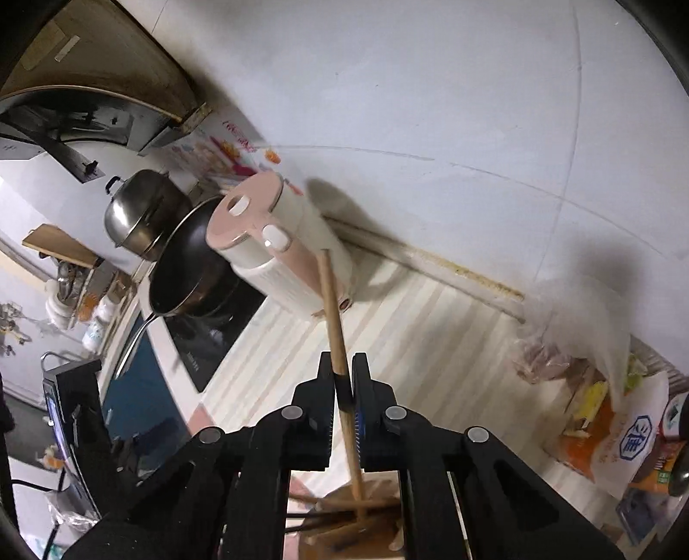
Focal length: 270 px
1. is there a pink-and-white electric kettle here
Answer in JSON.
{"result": true}
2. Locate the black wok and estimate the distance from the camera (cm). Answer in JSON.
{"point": [185, 259], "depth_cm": 65.2}
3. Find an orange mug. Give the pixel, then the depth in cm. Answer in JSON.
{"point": null, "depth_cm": null}
